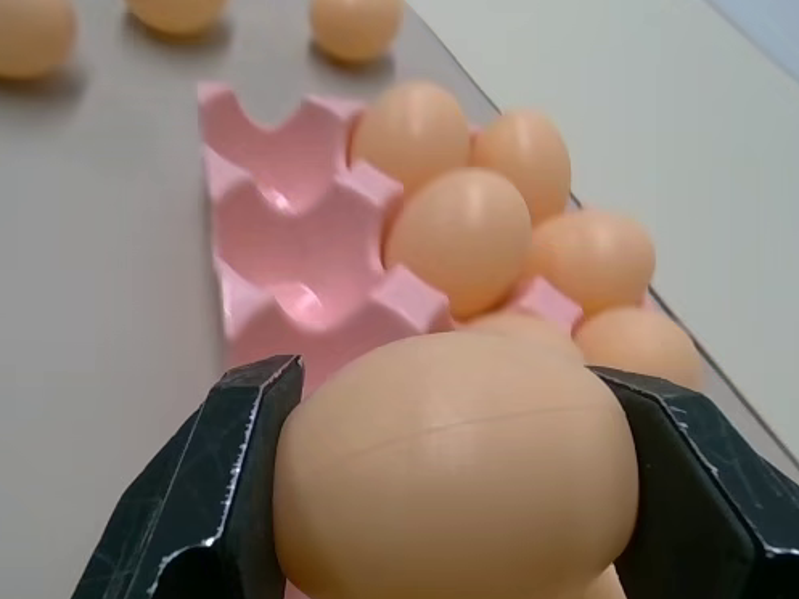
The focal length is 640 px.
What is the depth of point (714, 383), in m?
0.253
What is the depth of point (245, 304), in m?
0.147
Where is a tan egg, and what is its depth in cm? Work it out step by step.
Pixel: (458, 479)
Opposite edges: (274, 485), (637, 485)
Span in pixels = 637 - 274 = 363 px
Real span ≈ 4.4 cm
Depth = focal length * real span / span in pixels = 640 * 4.4 / 363 = 7.8 cm
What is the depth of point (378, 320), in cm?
16.2
